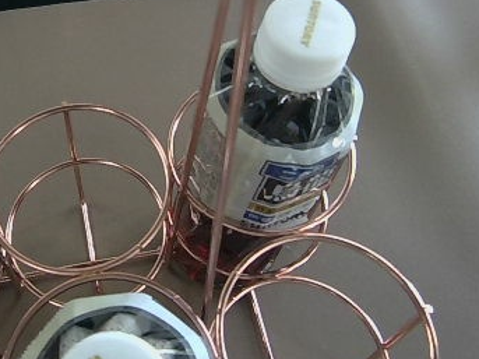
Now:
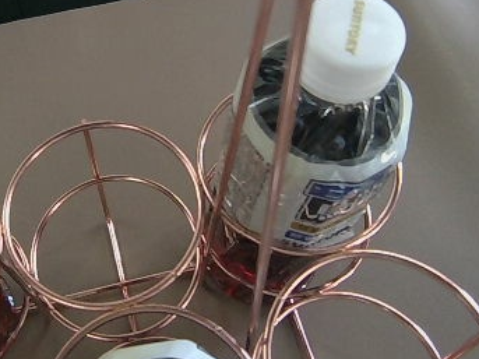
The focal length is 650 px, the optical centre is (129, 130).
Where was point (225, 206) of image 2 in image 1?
[190, 186]
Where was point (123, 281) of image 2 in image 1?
[93, 260]
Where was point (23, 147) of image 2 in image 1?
[5, 130]
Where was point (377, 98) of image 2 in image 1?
[329, 89]
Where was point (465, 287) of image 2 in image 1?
[413, 282]
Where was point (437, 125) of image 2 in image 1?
[398, 132]
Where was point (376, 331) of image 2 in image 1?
[327, 319]
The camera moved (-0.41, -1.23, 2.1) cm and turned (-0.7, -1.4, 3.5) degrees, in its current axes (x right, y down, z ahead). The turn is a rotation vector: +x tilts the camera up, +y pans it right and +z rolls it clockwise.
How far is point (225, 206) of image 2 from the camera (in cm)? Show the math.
In image 1: (190, 186)
Lens distortion: small
With the camera's turn undone = (190, 186) rotated by (0.7, 1.4, -3.5) degrees = (209, 174)
Disparity in y = 174 − 206 = -32 px
Pixels from centre = 174 − 130 = 44 px
Depth = (focal length × move down − pixels from centre × move ahead) ÷ disparity = (650 × (-1.23) − 44 × 2.1) ÷ (-32) = (-799.5 − 92.4) ÷ (-32) = -891.9 ÷ (-32) = 27.9 cm
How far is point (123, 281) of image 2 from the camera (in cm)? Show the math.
In image 1: (93, 260)
Lens distortion: small
With the camera's turn undone = (93, 260) rotated by (0.7, 1.4, -3.5) degrees = (117, 253)
Disparity in y = 253 − 281 = -28 px
Pixels from centre = 253 − 130 = 123 px
Depth = (focal length × move down − pixels from centre × move ahead) ÷ disparity = (650 × (-1.23) − 123 × 2.1) ÷ (-28) = (-799.5 − 258.3) ÷ (-28) = -1057.8 ÷ (-28) = 37.8 cm
